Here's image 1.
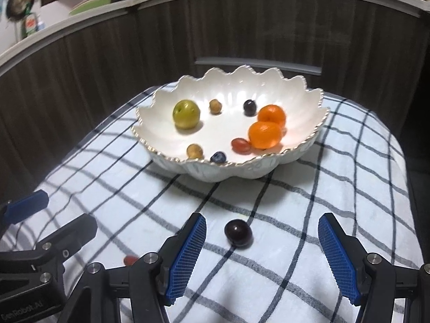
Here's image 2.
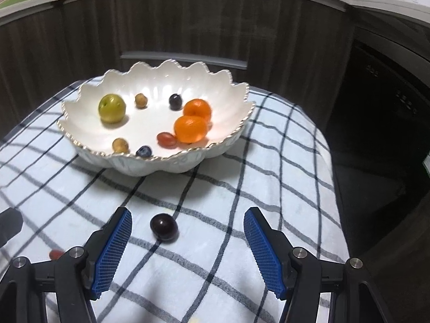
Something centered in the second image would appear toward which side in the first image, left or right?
Right

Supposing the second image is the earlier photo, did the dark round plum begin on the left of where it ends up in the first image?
Yes

